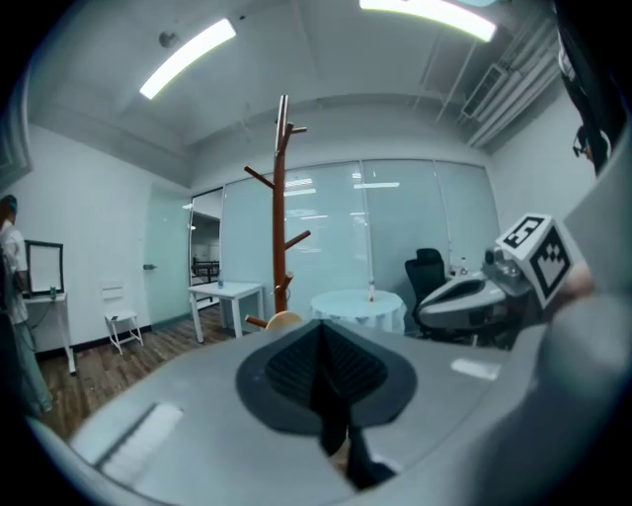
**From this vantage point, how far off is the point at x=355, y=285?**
70.3 in

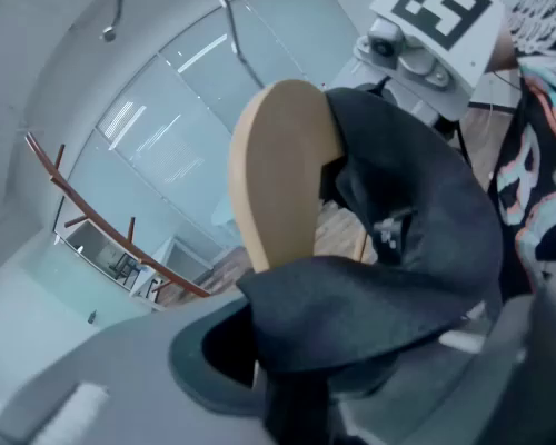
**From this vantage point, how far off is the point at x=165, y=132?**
57.4 in

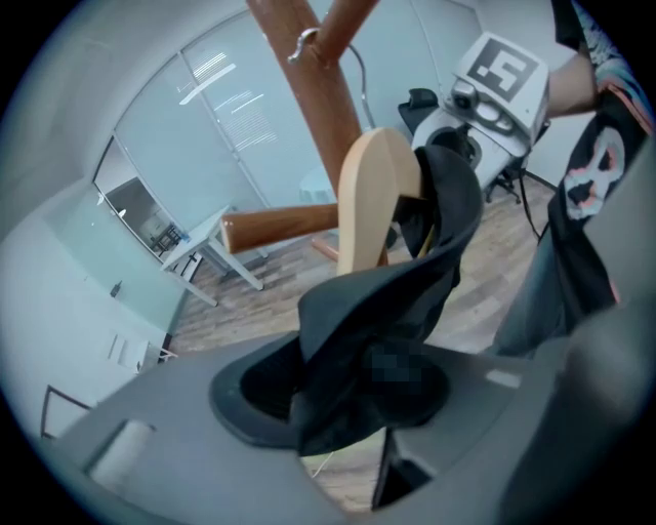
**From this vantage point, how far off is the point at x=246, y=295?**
60.1 in

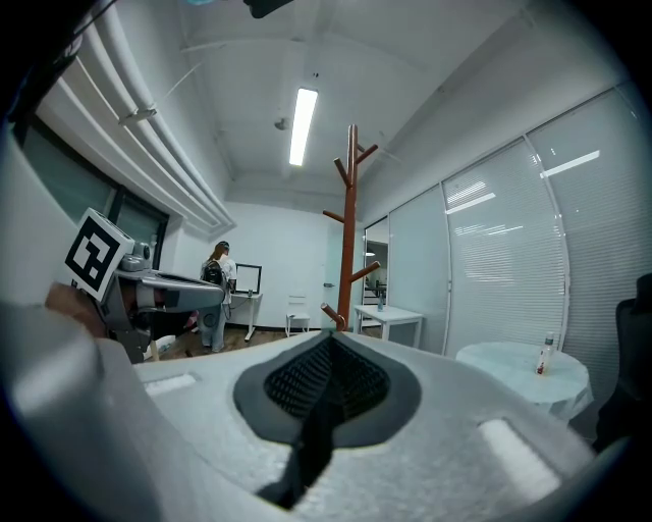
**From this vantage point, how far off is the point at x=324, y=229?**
127.9 in

